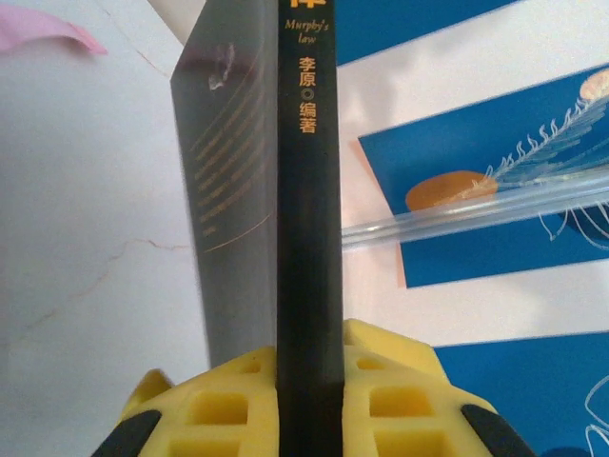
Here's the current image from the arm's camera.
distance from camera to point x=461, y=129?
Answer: Approx. 0.535m.
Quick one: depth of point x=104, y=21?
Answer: Approx. 0.297m.
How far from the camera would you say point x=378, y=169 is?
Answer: Approx. 0.613m.
